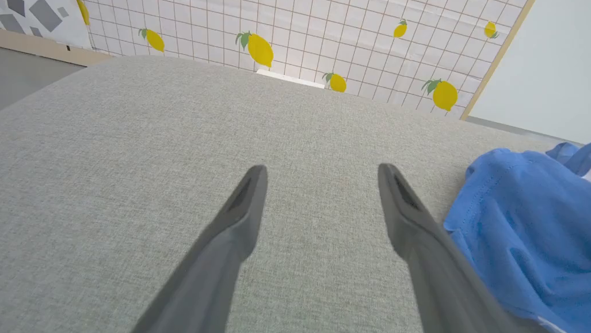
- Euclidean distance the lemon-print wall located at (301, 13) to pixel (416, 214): 0.809m
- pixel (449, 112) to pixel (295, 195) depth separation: 0.647m
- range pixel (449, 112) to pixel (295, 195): 0.838m
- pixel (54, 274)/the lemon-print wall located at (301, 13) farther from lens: The lemon-print wall located at (301, 13)
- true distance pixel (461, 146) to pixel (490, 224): 0.159m
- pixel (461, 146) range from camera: 0.314m
